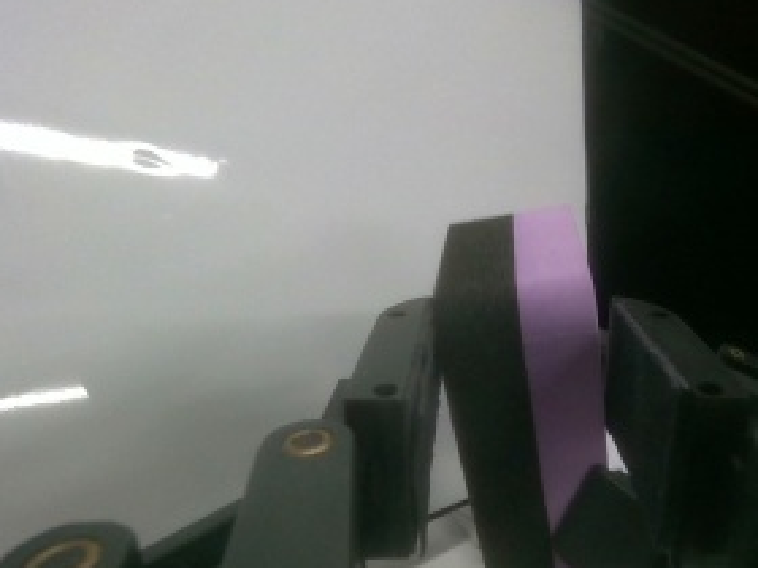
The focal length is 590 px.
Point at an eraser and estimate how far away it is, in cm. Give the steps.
Position in the image: (529, 393)
Opposite edges: (455, 431), (601, 420)
Apparent span = sqrt((601 - 455)**2 + (431 - 420)**2) = 146 px
Physical span ~ 2.9 cm
Distance = focal length * physical span / apparent span = 590 * 2.9 / 146 = 11.7 cm
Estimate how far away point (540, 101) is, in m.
0.32
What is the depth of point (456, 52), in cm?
26.1
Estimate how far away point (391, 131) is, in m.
0.23
